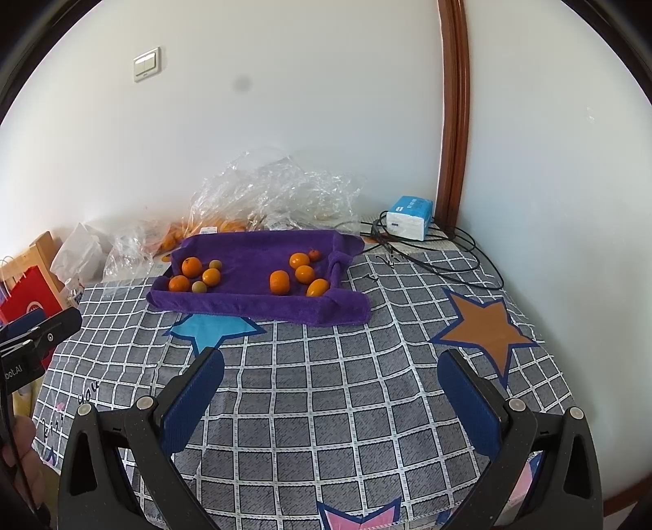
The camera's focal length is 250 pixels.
[request] In this photo, does the brown star at (484, 326) lie less than 10 cm from the point the shot was taken from? True or false?
[reply] False
[request] Please report the distance between the lens and point (272, 296). Tell me briefly.
[reply] Roughly 35.1 cm from the viewpoint.
[request] From the camera's point of view, which is nearer: point (348, 151) or point (146, 305)? Tell me briefly.
[reply] Going with point (146, 305).
[request] Relative to the camera, is point (194, 352) farther off than point (228, 426)? True or false?
[reply] True
[request] Does the camera see point (118, 254) from a shorter distance than point (289, 400)? True or false?
[reply] False
